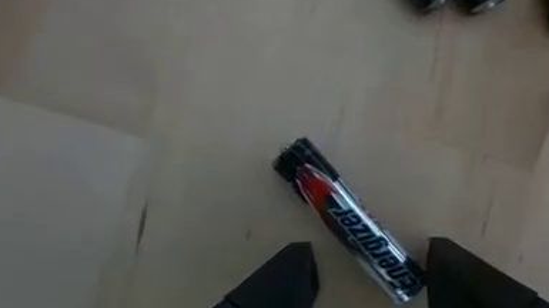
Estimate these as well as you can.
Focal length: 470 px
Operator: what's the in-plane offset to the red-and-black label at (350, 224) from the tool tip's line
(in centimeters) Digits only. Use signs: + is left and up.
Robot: (0.3, 1.4)
